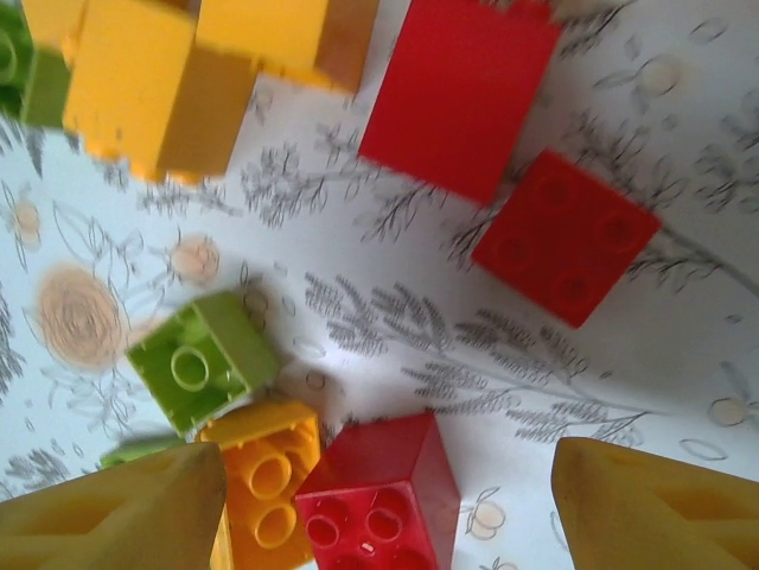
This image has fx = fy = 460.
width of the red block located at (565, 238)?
3.1cm
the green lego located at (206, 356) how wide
3.6cm
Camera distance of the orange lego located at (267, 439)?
13.5cm
